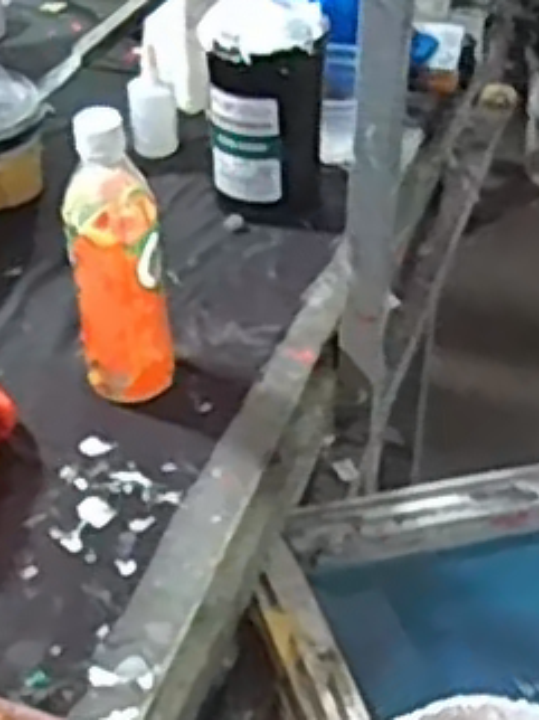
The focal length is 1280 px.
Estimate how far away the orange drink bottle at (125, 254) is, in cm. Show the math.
Opposite edges: (93, 106), (139, 403)
Real span ≈ 20.7 cm
Span in pixels = √((139 − 93)² + (403 − 106)²) = 301 px
Depth = focal length × real span ÷ span in pixels = 1280 × 20.7 ÷ 301 = 88.0 cm
